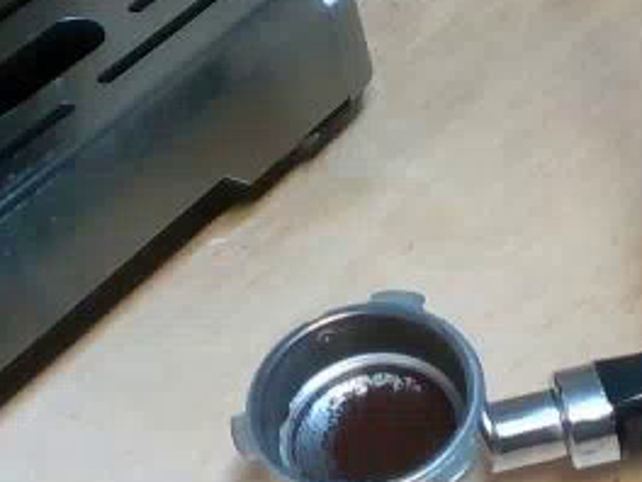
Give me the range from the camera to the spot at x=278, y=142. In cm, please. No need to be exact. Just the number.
47
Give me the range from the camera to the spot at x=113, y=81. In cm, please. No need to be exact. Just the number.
44
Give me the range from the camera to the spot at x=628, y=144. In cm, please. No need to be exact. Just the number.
51
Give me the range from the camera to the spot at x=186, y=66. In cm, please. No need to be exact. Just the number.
45
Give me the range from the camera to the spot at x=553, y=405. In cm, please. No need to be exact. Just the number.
38
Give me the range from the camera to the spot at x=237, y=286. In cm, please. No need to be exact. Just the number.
46
